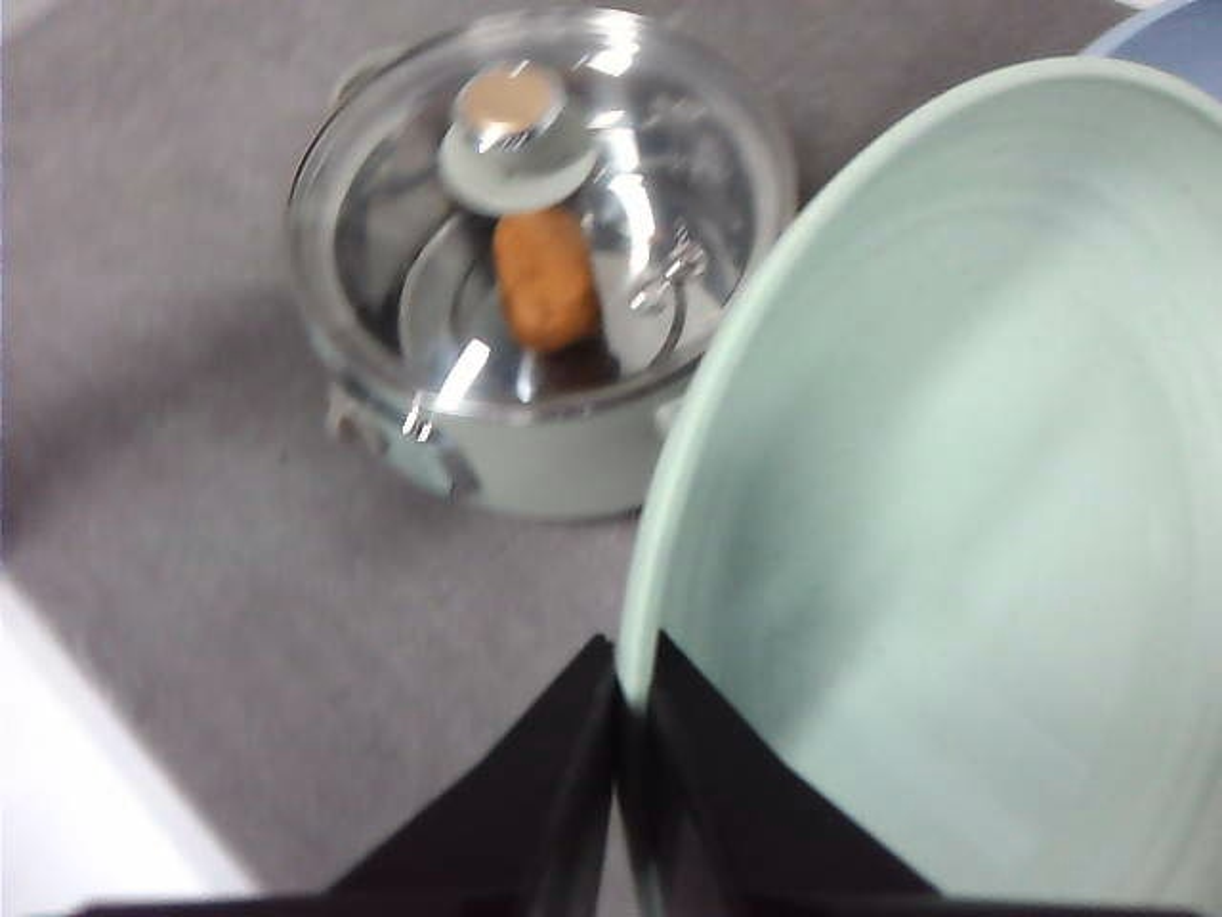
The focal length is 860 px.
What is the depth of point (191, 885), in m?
0.417
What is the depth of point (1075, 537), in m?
0.183
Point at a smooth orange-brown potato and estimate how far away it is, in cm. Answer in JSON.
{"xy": [545, 276], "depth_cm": 43.7}
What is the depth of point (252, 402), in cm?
53.0
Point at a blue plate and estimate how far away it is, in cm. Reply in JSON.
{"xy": [1173, 37], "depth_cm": 37.0}
